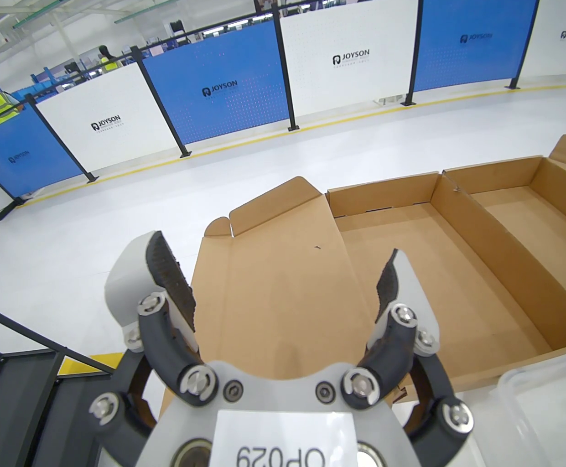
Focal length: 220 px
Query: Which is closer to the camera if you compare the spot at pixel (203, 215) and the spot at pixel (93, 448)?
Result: spot at pixel (93, 448)
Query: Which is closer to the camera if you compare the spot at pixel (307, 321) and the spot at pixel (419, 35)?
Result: spot at pixel (307, 321)
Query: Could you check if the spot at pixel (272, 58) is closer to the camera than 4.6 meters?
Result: Yes
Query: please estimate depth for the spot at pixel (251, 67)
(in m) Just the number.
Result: 2.32
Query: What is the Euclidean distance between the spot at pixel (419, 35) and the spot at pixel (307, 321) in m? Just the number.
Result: 3.18
